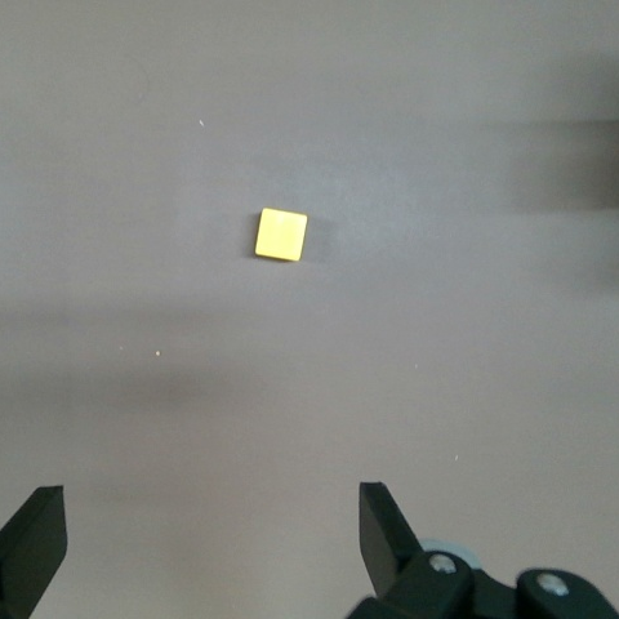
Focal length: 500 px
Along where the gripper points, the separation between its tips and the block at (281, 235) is 38.9 cm.
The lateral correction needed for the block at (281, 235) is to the right.
